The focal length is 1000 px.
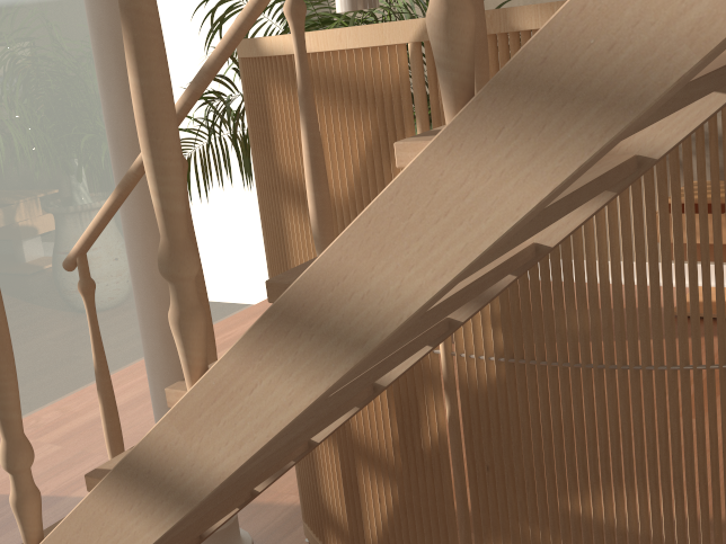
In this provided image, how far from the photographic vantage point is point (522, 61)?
3.06ft

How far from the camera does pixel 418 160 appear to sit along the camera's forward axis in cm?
102

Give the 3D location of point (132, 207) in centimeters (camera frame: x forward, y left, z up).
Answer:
(294, 69, 19)

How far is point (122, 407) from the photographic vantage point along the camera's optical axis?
15.4 feet

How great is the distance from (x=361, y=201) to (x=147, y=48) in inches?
50.3

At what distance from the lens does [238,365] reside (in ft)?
4.04

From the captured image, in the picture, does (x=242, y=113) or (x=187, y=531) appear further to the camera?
(x=242, y=113)

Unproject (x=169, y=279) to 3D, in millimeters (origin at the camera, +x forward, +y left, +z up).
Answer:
(1269, 248, -10)

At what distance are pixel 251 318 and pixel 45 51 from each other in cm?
199

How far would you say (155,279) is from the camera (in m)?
2.99

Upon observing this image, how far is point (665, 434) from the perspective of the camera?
2203mm

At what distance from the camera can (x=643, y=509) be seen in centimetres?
226

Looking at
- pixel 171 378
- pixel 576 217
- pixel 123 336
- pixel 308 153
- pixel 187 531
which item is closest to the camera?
pixel 576 217

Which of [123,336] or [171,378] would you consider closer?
[171,378]

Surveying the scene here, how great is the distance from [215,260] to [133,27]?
4.73 metres

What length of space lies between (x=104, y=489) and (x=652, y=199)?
1.24m

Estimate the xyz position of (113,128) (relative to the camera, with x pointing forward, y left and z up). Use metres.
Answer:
(2.90, 0.74, 0.42)

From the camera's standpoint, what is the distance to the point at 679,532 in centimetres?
225

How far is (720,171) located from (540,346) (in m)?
3.48

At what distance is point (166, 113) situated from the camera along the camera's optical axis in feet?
3.99

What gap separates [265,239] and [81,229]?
235 cm

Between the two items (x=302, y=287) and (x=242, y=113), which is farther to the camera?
(x=242, y=113)

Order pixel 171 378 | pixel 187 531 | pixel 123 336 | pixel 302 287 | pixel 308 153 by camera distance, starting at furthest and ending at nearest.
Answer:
pixel 123 336, pixel 171 378, pixel 308 153, pixel 187 531, pixel 302 287
